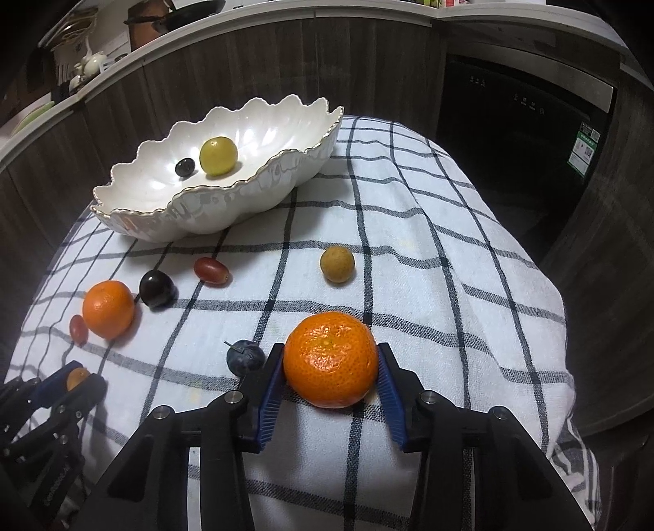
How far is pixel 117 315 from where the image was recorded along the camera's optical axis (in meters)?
0.125

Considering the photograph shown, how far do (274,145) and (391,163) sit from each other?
5.93 inches

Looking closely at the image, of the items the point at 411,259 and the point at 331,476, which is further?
the point at 411,259

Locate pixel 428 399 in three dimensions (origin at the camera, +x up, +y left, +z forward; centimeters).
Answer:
(-3.8, -3.2, 7.0)

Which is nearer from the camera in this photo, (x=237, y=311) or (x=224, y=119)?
(x=237, y=311)

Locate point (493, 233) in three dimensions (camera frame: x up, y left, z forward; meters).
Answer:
(0.041, -0.137, 0.178)

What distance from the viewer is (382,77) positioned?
584mm

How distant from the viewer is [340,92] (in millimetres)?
630

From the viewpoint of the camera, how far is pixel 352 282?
159 millimetres

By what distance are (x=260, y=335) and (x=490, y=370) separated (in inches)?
5.02

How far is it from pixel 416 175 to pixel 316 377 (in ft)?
0.747

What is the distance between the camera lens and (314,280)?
163mm

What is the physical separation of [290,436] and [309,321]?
5.8cm

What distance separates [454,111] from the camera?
55.3 cm

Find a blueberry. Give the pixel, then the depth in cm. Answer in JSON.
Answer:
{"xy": [245, 356], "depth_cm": 11.9}

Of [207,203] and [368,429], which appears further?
[207,203]

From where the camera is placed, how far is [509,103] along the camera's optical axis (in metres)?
0.327

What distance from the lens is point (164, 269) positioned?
17.9 centimetres
